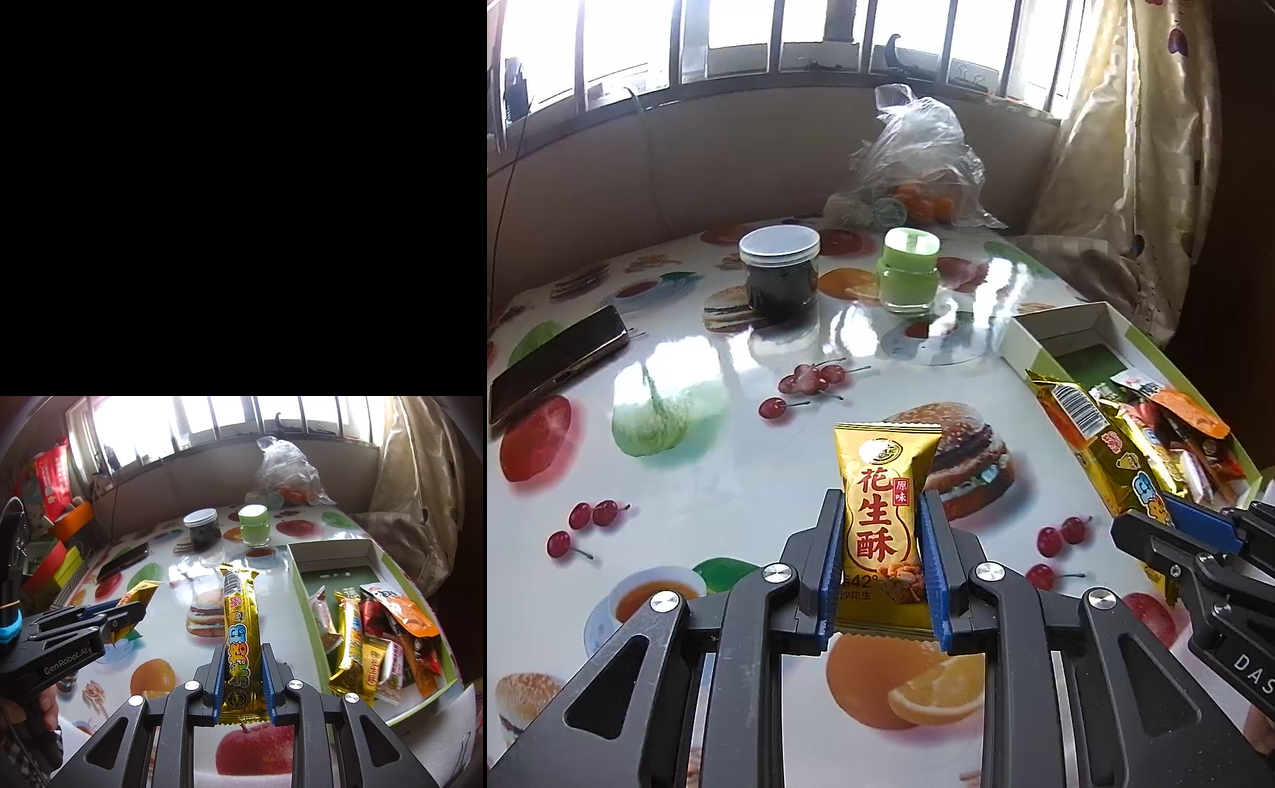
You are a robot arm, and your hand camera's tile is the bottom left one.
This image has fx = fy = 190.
**Question:** Need depth of the long gold snack bar @ <241, 637> from the camera.
**Answer:** The depth at the long gold snack bar @ <241, 637> is 11.2 cm.

**Question:** Of the surface at <180, 595> and the open box @ <302, 588>, which has the smaller depth?
**Answer:** In the comparison between the surface at <180, 595> and the open box @ <302, 588>, the closer to the camera is the open box @ <302, 588>.

**Question:** Which is the more distant of the surface at <284, 679> and the surface at <318, 500>?
**Answer:** Of the surface at <284, 679> and the surface at <318, 500>, the more distant from the viewpoint is the surface at <318, 500>.

**Question:** Please tell me the depth of the surface at <155, 606> as seen from the camera.
**Answer:** From the viewpoint of this photo, the surface at <155, 606> is 26.4 cm away.

